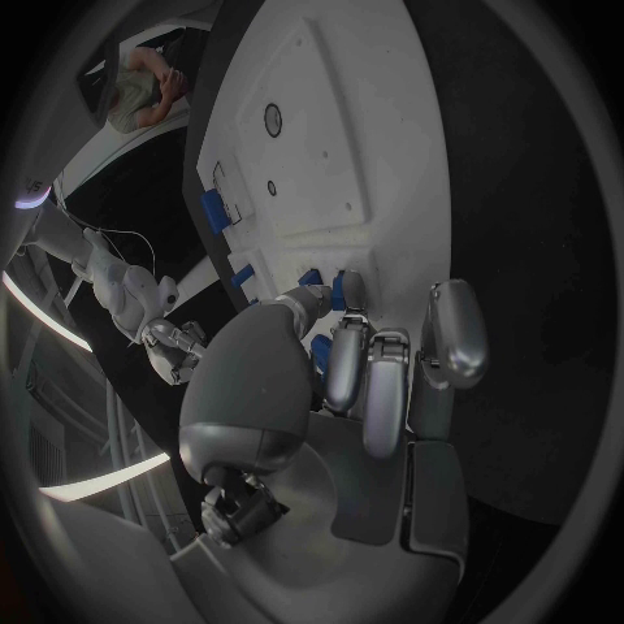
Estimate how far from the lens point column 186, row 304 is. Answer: The range from the camera to point column 186, row 304 is 107.5 centimetres.
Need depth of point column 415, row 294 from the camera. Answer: The camera sees point column 415, row 294 at a depth of 11.1 centimetres.
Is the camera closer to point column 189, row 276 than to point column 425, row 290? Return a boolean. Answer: False
